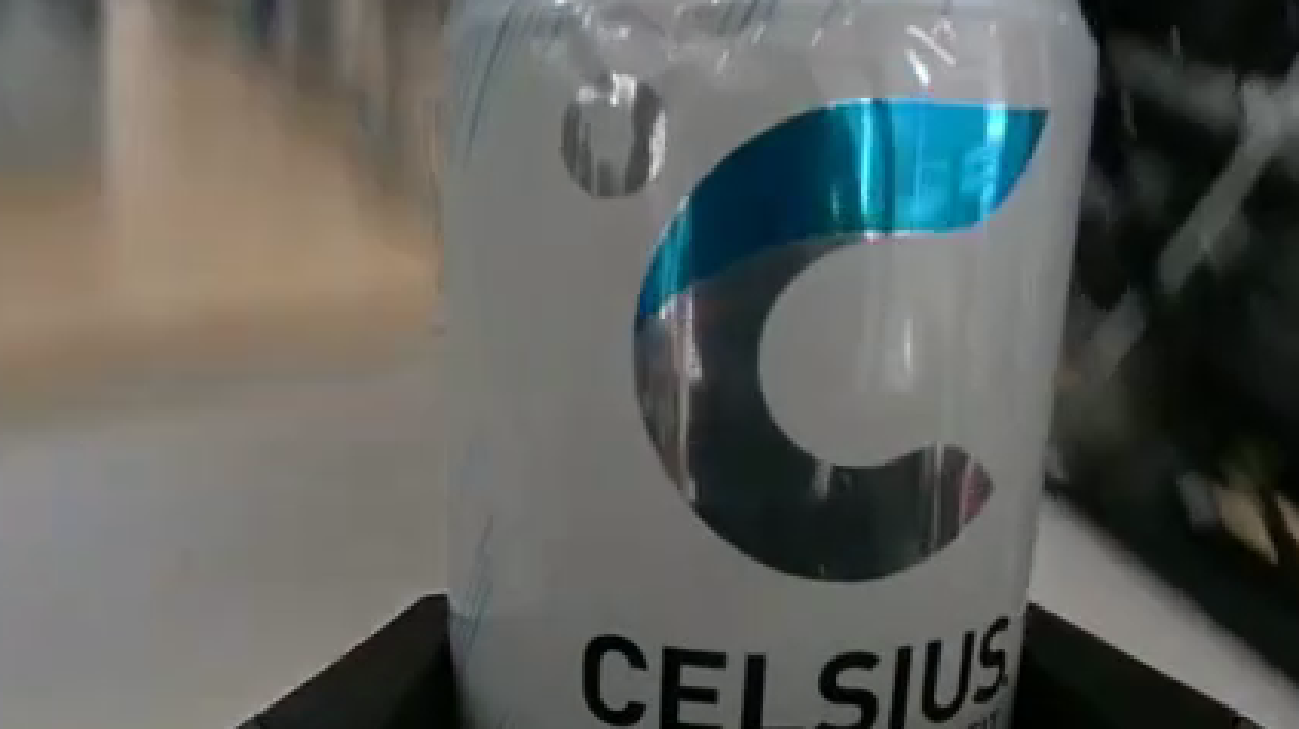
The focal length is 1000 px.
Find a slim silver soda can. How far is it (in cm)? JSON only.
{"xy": [770, 96], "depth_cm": 6.5}
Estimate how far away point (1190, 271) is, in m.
0.479
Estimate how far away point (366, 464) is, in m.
0.388
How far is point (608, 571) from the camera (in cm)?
7.4
